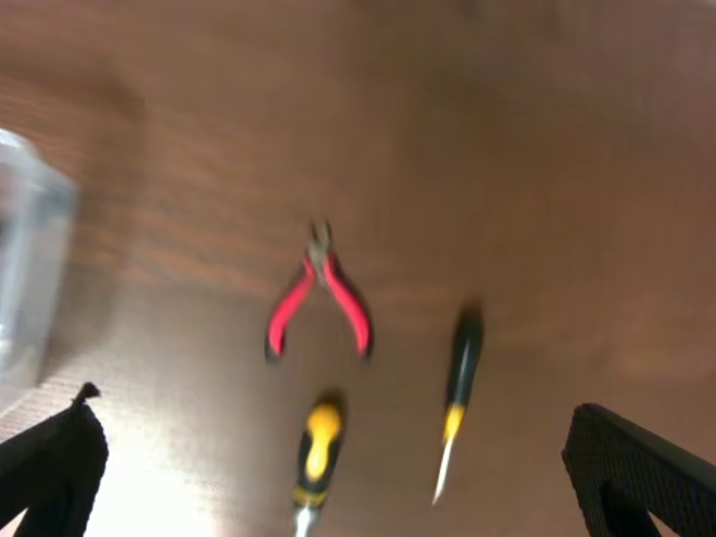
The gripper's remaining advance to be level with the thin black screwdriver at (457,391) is 0.234 meters.
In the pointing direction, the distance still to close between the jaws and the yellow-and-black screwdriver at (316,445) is 0.194 meters.
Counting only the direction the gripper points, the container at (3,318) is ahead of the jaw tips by 0.152 meters.
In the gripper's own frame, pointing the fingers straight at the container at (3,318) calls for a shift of 0.179 meters left and 0.063 meters down.
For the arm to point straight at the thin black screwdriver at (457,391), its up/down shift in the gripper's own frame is 0.176 meters down.
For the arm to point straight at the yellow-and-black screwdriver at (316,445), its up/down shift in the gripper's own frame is 0.193 meters down.
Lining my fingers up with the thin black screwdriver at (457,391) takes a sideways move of 0.097 meters right.
